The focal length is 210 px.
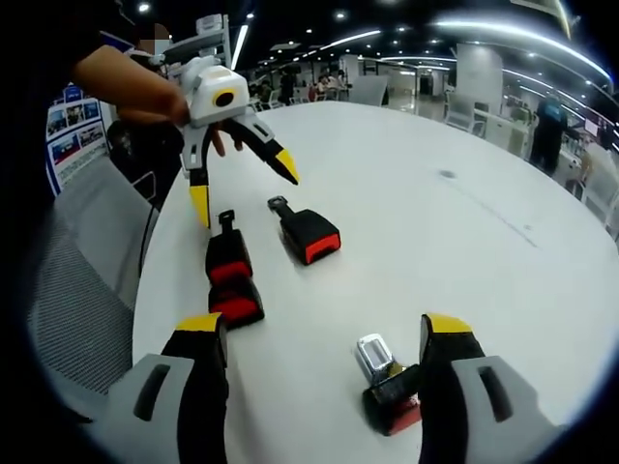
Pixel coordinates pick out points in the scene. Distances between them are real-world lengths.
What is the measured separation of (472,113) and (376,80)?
149.9 centimetres

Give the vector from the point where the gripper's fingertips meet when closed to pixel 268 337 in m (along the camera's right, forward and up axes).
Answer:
(-0.046, 0.037, -0.035)

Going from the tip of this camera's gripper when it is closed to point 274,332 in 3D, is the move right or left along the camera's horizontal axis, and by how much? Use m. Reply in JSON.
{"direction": "left", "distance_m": 0.041}

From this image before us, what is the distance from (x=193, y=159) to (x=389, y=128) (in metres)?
0.715

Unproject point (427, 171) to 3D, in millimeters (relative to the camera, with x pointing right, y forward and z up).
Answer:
(253, 397, 131)

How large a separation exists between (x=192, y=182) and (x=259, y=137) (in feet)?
0.321

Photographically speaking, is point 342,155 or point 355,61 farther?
point 355,61

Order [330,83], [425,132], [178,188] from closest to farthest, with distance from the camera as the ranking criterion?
[178,188] → [425,132] → [330,83]

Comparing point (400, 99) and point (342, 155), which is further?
point (400, 99)

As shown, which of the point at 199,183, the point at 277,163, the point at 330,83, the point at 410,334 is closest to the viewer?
the point at 410,334

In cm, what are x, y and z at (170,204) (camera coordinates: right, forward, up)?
(-33.3, 38.6, 5.9)

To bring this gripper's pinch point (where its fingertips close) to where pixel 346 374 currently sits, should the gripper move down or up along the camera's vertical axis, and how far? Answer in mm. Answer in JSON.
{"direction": "down", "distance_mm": 54}

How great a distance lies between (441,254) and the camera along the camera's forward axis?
216mm

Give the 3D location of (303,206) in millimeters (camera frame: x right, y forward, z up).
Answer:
(-19, 321, 37)

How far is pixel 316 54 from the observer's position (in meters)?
4.316

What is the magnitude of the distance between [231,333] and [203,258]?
0.124 metres

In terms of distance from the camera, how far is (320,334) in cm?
16.3

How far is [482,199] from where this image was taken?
302mm

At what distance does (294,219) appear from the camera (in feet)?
0.804

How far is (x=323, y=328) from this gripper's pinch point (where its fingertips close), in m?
0.050

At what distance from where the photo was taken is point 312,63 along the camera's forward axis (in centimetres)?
440.6

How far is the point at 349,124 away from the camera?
0.750 m

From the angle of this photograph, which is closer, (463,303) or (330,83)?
(463,303)

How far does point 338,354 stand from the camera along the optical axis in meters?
0.147

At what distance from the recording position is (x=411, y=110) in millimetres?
3910

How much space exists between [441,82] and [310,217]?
5.840 metres

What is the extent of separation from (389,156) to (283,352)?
0.477 m
